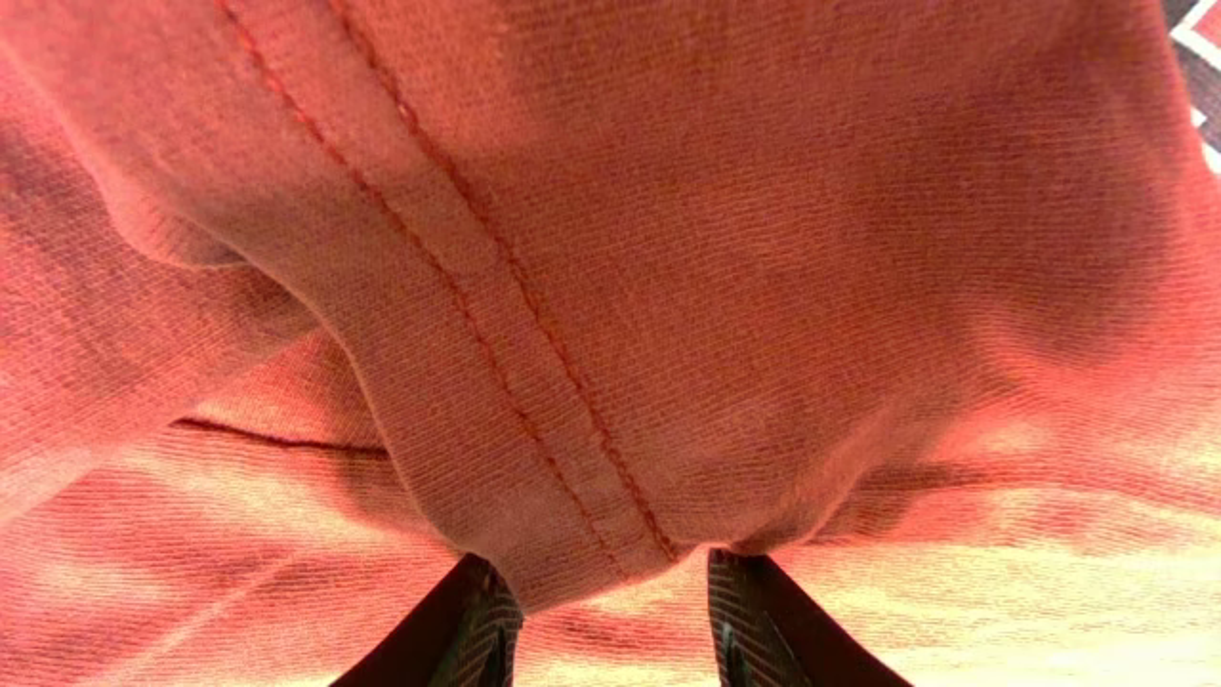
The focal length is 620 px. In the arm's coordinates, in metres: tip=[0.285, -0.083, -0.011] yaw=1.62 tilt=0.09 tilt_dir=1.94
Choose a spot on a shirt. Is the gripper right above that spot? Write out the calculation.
Shirt: at (670, 228)
Where the gripper would land: (609, 564)
Gap right in the picture ≈ 0.006 m
Gap up in the picture ≈ 0.054 m
Picture right, in the arm's axes = (cos(yaw), sin(yaw)) = (cos(1.62), sin(1.62)) = (-0.049, 0.999)
Picture up, in the arm's axes = (-sin(yaw), cos(yaw)) = (-0.999, -0.049)
Move = gap right * picture right + gap up * picture up = 0.006 * (-0.049, 0.999) + 0.054 * (-0.999, -0.049) = (-0.054, 0.003) m
Goal = tip + move = (0.285, -0.083) + (-0.054, 0.003) = (0.231, -0.080) m
Length of the move = sqrt((-0.054)^2 + 0.003^2) = 0.054 m
Lined up (within 0.02 m)? 0.054 >= 0.02, so no
